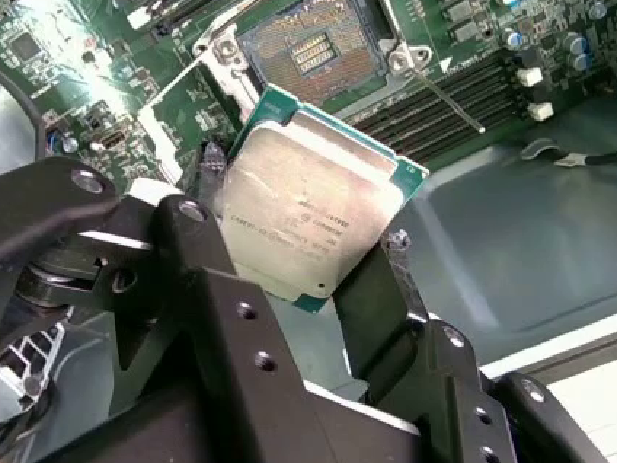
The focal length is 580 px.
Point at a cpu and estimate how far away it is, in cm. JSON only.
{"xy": [306, 206], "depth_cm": 14.5}
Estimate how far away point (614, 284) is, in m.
0.209
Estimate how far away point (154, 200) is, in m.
0.125
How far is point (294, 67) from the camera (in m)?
0.286
